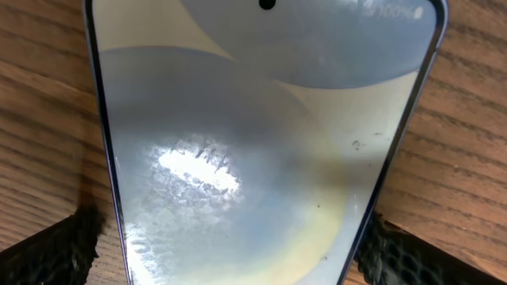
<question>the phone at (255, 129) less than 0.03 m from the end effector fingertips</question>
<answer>no</answer>
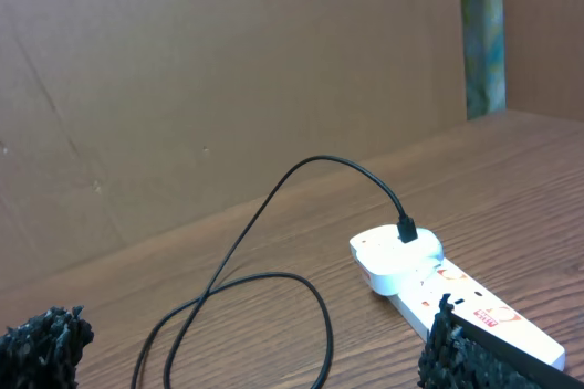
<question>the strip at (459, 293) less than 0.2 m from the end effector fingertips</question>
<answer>no</answer>
